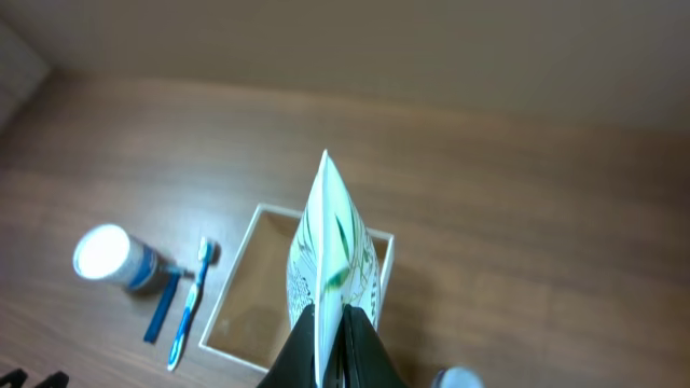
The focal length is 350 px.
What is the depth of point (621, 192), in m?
0.517
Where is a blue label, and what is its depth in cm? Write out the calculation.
Pixel: (147, 267)
Opposite edges: (136, 288), (152, 250)
Apparent size = sqrt((152 - 136)^2 + (288 - 250)^2) = 41 px
Physical size: about 6.1 cm
Distance = focal length * physical size / apparent size = 350 * 6.1 / 41 = 52.1 cm
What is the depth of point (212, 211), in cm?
59.1
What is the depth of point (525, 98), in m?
0.570
